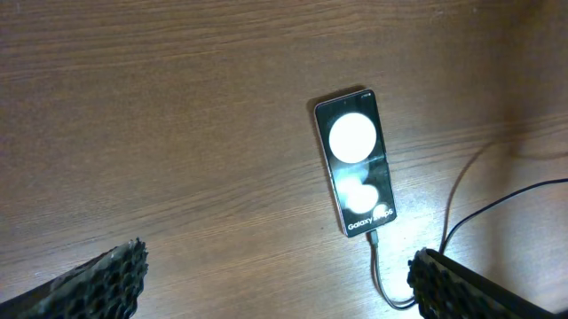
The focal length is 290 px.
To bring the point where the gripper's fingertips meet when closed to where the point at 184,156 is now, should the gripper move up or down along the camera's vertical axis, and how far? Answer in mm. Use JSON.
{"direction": "up", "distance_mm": 37}

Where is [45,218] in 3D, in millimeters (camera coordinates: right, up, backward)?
(-230, -56, -274)

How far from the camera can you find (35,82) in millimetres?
252

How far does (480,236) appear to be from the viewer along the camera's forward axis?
0.40 metres

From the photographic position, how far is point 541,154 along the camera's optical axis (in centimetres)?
39.3

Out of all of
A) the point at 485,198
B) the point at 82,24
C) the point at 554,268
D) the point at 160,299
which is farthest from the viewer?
the point at 554,268

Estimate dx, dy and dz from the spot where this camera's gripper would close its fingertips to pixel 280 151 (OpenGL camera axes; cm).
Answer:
(-0.3, 4.3, -21.6)

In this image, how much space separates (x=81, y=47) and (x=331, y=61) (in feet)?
0.78

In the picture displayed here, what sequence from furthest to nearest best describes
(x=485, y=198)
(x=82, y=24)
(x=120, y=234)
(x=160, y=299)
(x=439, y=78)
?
(x=485, y=198), (x=439, y=78), (x=160, y=299), (x=120, y=234), (x=82, y=24)

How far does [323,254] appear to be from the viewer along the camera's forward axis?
0.35m

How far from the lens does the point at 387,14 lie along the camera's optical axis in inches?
12.14

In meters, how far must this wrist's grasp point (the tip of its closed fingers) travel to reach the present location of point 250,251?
0.24

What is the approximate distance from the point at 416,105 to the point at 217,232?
0.886 ft

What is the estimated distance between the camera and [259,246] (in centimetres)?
32.7

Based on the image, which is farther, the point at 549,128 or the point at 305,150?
the point at 549,128

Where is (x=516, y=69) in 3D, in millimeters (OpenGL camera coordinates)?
(290, 114, -357)

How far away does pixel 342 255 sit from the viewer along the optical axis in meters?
0.35

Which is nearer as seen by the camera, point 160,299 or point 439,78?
point 160,299

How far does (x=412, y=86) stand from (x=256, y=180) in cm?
20.8

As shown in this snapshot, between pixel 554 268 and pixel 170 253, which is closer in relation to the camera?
pixel 170 253

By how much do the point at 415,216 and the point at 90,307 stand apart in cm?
36.9

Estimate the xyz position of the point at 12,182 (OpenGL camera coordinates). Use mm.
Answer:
(-250, -21, -263)

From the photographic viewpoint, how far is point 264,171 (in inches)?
12.28

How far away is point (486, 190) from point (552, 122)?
0.13m

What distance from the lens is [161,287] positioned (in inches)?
12.27

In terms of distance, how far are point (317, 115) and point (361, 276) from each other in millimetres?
215

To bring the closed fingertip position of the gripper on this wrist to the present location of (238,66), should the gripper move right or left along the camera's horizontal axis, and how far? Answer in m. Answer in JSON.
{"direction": "left", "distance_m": 0.045}
